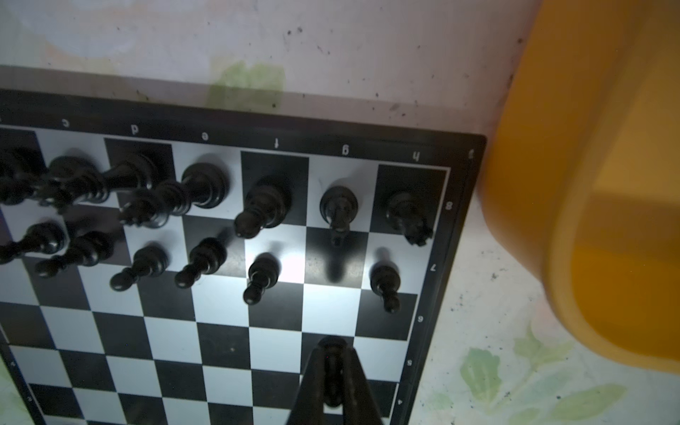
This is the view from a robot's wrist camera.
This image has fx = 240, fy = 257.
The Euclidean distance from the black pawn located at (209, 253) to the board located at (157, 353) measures 9 cm.
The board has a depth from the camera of 15 cm.
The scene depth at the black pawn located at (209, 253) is 12 cm.
